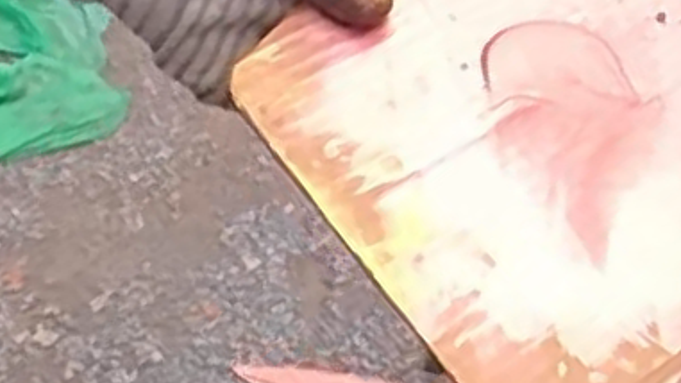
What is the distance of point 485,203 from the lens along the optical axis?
1.134 ft

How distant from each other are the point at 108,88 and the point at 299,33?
3.944 feet

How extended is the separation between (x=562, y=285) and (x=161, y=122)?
123.9 cm

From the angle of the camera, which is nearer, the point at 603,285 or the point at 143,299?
the point at 603,285

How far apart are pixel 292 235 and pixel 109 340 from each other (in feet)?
0.85

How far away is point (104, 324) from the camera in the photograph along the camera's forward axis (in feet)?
4.23

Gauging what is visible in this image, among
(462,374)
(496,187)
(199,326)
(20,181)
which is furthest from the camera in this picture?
(20,181)

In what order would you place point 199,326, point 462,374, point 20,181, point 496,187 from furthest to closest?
point 20,181 → point 199,326 → point 496,187 → point 462,374

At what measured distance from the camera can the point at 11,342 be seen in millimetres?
1276

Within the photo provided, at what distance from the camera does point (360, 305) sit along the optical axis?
131.1cm

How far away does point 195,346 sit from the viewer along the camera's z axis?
1.27m

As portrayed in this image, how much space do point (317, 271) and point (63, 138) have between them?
0.40m

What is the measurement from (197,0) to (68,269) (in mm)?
1012

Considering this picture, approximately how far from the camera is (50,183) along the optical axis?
1434 mm

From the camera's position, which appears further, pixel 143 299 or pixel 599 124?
pixel 143 299

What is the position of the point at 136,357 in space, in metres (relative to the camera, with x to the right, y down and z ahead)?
(-0.229, 0.186, 1.264)

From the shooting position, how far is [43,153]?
1.46 metres

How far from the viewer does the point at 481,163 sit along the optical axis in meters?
0.35

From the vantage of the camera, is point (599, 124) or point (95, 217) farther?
point (95, 217)

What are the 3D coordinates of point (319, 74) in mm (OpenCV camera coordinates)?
(-7, -39, 368)

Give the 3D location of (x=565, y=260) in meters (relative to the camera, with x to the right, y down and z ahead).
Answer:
(0.070, 0.021, 0.338)

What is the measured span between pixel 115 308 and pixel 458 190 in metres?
1.01

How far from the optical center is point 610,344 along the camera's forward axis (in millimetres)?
323
